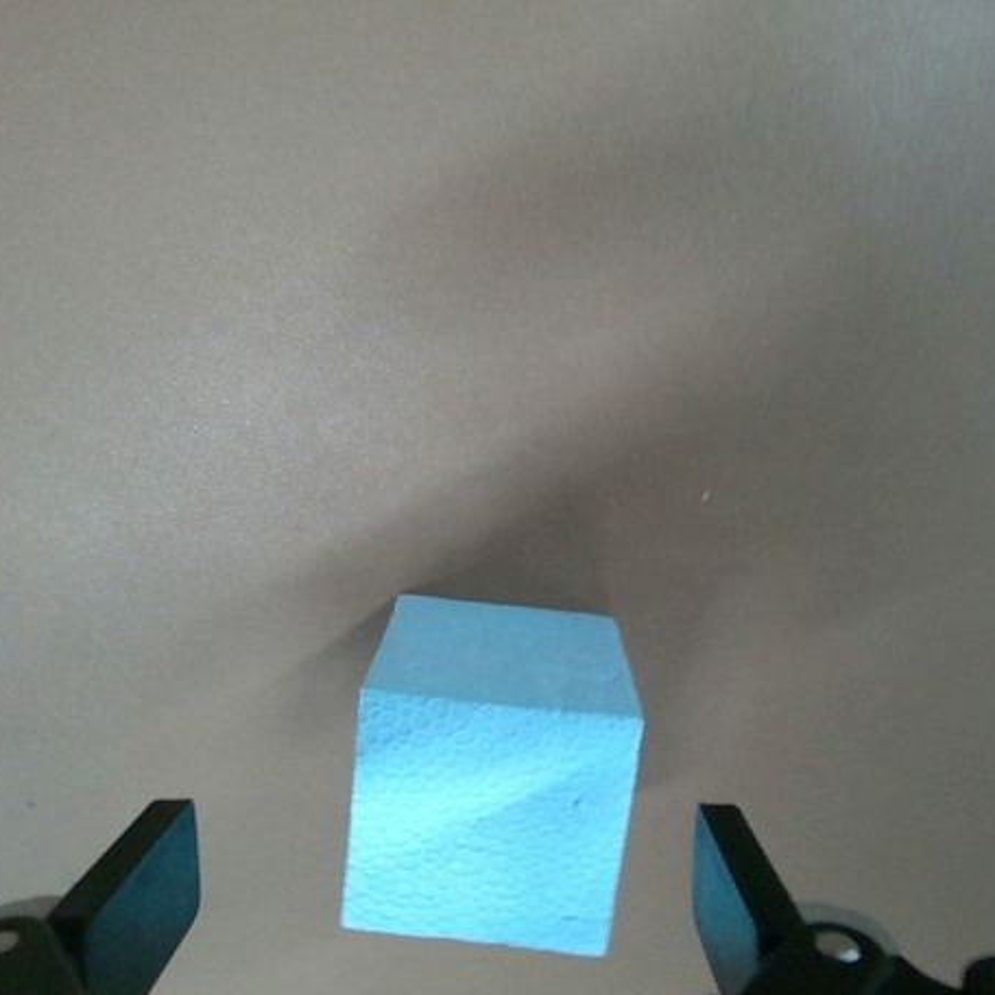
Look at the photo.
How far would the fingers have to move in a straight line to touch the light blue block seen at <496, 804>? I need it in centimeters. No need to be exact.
2 cm

